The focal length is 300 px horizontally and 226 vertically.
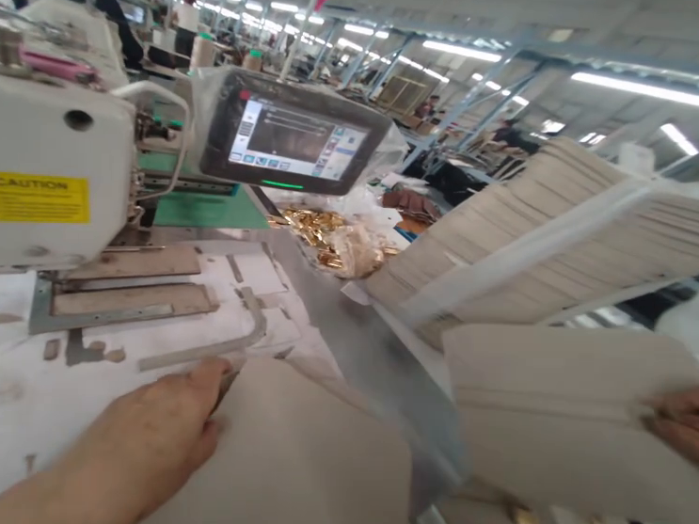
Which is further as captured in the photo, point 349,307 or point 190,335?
point 349,307

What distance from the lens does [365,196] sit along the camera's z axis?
0.652 metres

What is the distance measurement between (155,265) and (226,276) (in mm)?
99

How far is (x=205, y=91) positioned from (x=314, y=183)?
0.188m

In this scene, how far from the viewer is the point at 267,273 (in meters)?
0.427

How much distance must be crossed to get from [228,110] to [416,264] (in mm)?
358

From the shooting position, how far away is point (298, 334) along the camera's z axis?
0.370 metres

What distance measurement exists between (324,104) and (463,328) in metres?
0.367

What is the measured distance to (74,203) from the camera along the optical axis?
0.136 metres

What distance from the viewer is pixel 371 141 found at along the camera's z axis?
0.380 meters

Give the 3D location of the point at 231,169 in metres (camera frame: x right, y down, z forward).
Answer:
(-0.132, -0.141, 0.312)

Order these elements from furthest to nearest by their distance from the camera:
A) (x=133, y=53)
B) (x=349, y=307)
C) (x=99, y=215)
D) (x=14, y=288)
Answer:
(x=133, y=53) → (x=349, y=307) → (x=14, y=288) → (x=99, y=215)

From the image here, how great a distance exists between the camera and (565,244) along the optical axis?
0.381 m

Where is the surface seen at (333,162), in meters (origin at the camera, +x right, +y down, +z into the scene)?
(-0.019, -0.168, 0.377)

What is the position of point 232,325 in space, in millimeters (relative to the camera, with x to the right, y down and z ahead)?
(-134, 99, 334)

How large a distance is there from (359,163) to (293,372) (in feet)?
1.123

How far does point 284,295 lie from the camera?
1.358ft

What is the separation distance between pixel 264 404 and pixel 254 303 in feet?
0.477

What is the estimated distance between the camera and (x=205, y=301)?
311 millimetres

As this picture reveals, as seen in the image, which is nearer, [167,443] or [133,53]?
[167,443]

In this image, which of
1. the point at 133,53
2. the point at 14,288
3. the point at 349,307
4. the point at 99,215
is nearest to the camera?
the point at 99,215

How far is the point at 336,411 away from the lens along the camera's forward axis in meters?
0.305
